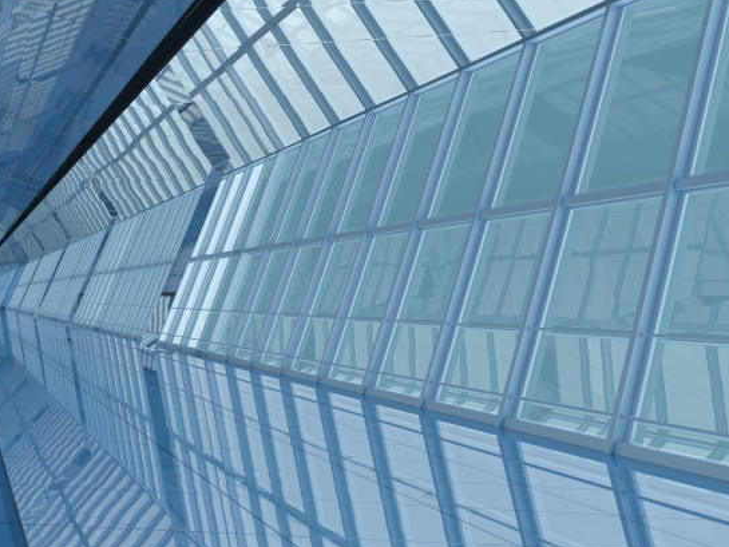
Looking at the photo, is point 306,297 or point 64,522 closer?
point 64,522

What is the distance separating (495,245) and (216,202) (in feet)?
40.9

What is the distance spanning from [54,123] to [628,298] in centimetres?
2501

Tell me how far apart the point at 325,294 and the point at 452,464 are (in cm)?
2688

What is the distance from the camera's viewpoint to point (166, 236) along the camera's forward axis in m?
37.0

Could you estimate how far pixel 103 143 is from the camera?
20.3 meters

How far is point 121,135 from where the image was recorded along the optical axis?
63.8ft

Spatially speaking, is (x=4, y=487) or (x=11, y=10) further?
(x=11, y=10)

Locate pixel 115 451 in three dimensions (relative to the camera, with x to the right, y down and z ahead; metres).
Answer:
(-1.46, 1.01, 7.06)

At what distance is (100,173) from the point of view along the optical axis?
2608cm

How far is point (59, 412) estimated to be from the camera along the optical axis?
916 cm

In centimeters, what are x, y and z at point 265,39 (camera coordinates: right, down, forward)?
(-106, -249, 1228)

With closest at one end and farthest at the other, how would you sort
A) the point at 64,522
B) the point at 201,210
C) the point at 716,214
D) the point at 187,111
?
the point at 64,522 < the point at 187,111 < the point at 201,210 < the point at 716,214

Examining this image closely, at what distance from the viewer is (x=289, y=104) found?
1809 centimetres

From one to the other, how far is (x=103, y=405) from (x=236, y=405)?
174 cm

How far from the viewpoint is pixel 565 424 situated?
37.2 m

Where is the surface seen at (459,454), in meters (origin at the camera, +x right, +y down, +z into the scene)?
(0.65, 1.22, 8.91)

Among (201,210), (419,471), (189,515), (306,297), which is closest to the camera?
(189,515)

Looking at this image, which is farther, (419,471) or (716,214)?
(716,214)

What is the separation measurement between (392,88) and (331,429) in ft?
28.7

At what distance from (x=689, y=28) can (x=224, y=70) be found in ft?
113

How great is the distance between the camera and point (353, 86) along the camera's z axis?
16832mm

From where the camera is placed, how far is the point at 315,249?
36429 mm
